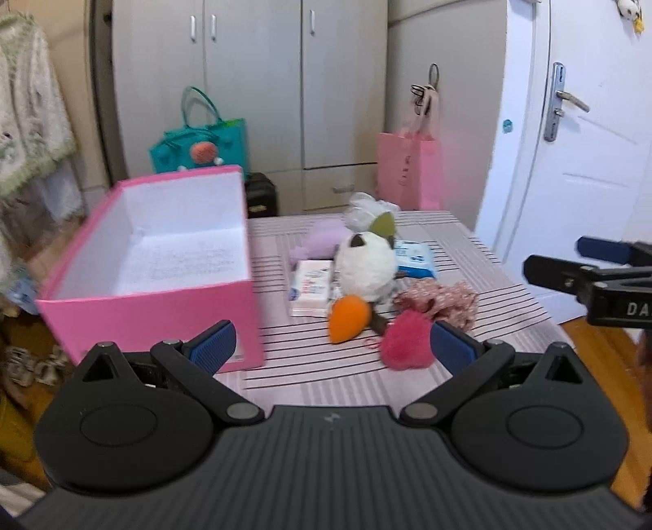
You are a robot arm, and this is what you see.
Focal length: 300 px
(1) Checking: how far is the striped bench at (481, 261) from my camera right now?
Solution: It's about 44.4 cm away.
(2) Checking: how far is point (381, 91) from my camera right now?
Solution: It's about 111.2 cm away.
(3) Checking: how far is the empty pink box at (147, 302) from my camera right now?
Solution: It's about 19.8 cm away.
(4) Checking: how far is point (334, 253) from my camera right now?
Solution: It's about 41.0 cm away.
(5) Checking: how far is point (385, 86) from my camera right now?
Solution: It's about 111.2 cm away.
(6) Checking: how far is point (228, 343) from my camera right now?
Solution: It's about 12.9 cm away.
